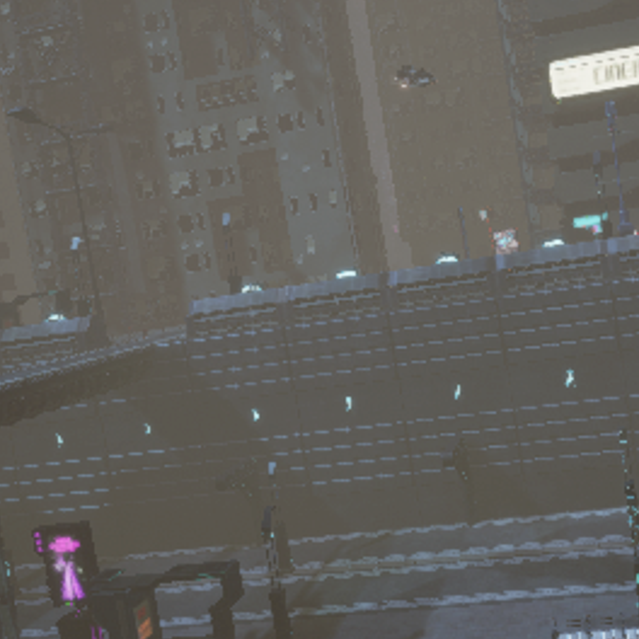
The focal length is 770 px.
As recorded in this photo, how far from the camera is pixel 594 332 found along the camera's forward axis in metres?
38.1

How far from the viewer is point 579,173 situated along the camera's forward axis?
48237mm

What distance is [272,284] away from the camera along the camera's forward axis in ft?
199

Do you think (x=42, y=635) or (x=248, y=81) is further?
(x=248, y=81)

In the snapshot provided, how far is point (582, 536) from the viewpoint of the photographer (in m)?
36.5

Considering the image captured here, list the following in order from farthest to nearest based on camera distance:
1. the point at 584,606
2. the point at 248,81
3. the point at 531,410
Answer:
the point at 248,81 > the point at 531,410 > the point at 584,606

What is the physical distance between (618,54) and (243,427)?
3229cm

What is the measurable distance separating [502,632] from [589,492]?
12656 mm

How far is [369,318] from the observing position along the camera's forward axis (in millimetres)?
42302

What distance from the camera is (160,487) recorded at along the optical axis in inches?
1886

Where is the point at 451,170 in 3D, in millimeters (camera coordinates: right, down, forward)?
(13669, -15057, 76482)

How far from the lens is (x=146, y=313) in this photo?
6459 cm

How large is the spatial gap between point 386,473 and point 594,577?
1390cm

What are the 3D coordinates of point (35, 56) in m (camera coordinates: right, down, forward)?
(-20.68, -20.14, 64.07)

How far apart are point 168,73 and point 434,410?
1351 inches

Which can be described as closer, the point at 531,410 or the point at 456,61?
the point at 531,410

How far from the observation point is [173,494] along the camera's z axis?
4768cm

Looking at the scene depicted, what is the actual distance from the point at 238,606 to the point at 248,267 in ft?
96.5

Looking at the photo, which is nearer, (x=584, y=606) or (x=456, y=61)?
(x=584, y=606)

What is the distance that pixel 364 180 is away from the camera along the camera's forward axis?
62.5m

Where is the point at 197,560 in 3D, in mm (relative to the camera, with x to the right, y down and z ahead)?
(-6121, 13167, 45595)

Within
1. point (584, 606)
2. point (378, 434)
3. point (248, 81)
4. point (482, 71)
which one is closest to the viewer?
point (584, 606)

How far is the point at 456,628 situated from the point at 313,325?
18320 millimetres
